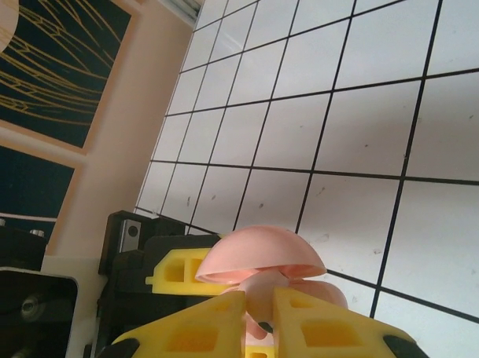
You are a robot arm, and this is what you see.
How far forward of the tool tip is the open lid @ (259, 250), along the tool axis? 0.7 in.
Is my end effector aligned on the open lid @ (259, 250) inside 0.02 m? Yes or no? yes
